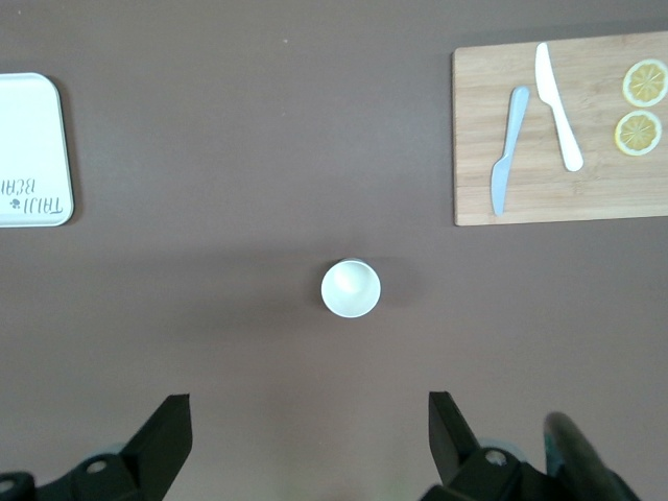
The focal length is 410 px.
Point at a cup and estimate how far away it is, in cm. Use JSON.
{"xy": [351, 284], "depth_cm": 58.2}
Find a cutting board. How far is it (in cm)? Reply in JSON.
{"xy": [618, 185], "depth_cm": 54.9}
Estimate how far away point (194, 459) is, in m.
0.666
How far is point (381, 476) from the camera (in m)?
0.652
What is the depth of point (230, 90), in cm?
57.1
